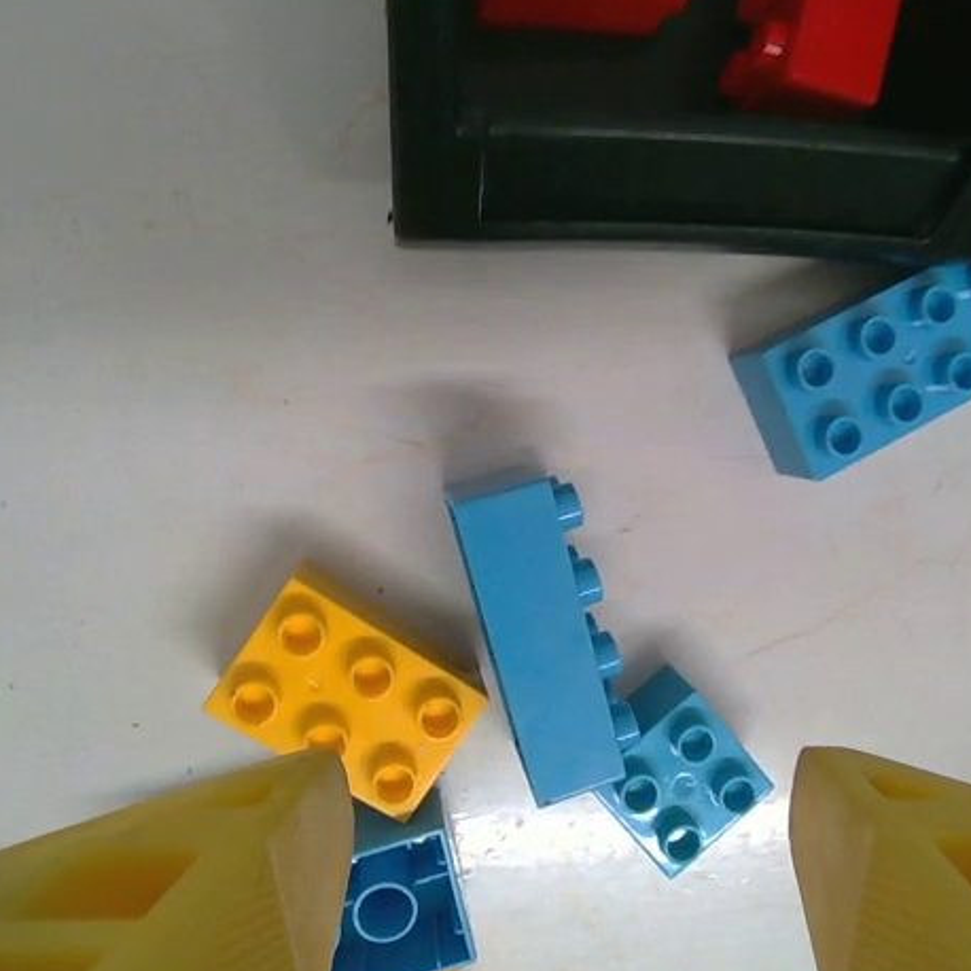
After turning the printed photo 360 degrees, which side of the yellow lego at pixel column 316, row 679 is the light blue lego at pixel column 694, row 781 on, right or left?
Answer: right
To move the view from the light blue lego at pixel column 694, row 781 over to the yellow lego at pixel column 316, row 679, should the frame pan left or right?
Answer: left
